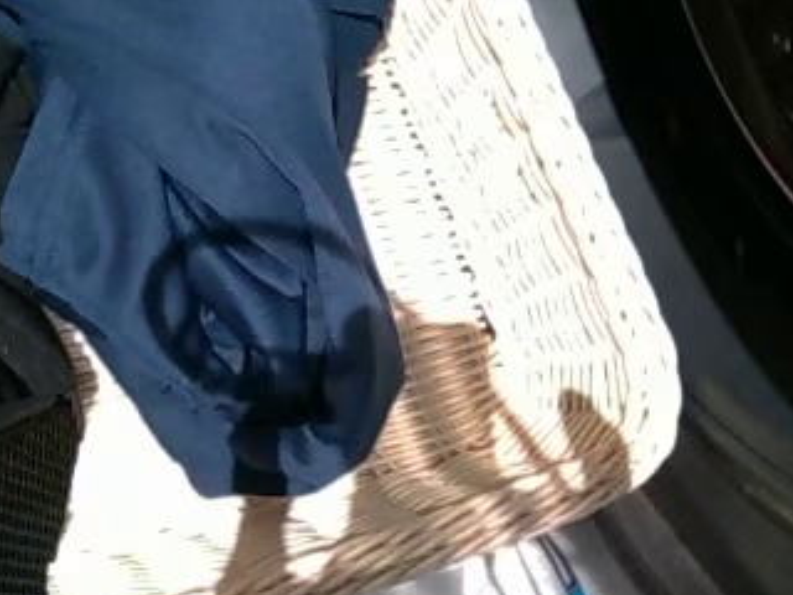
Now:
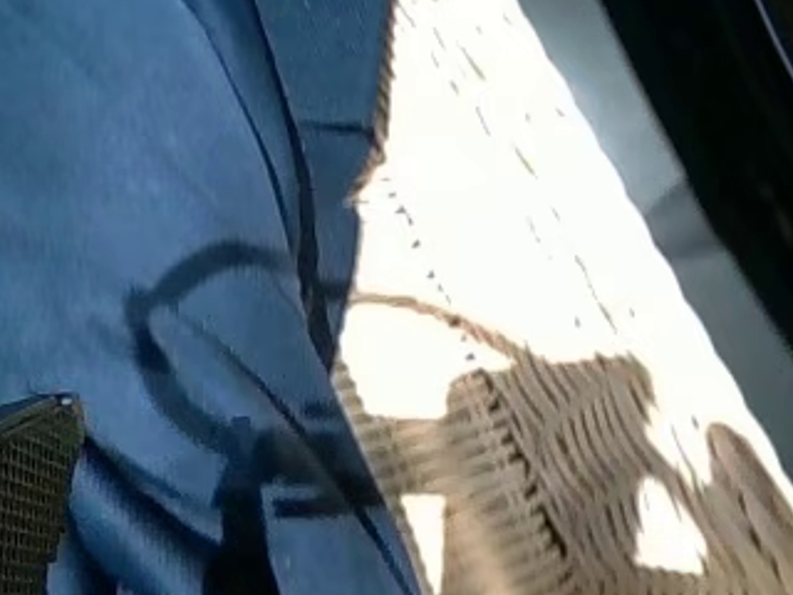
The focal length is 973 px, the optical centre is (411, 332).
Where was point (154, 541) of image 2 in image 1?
[234, 280]
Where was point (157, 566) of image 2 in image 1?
[239, 291]
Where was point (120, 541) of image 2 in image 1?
[211, 278]
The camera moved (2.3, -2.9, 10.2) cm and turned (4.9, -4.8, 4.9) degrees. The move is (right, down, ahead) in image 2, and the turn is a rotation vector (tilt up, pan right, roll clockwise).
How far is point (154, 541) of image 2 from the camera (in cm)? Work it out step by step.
Same point in image 1: (234, 280)
Lens distortion: small
With the camera's turn undone = (234, 280) rotated by (-4.9, 4.8, -4.9) degrees = (317, 375)
Disparity in y = 375 − 541 = -166 px
Pixels from centre = 375 − 332 = 43 px
Depth = (focal length × move down − pixels from centre × move ahead) / disparity = (973 × (-2.9) − 43 × 10.2) / (-166) = (-2821.7 − 438.6) / (-166) = -3260.3 / (-166) = 19.6 cm
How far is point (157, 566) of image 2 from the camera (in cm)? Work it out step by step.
Same point in image 1: (239, 291)
Lens distortion: small
With the camera's turn undone = (239, 291) rotated by (-4.9, 4.8, -4.9) degrees = (323, 385)
Disparity in y = 385 − 566 = -181 px
Pixels from centre = 385 − 332 = 53 px
Depth = (focal length × move down − pixels from centre × move ahead) / disparity = (973 × (-2.9) − 53 × 10.2) / (-181) = (-2821.7 − 540.6) / (-181) = -3362.3 / (-181) = 18.6 cm
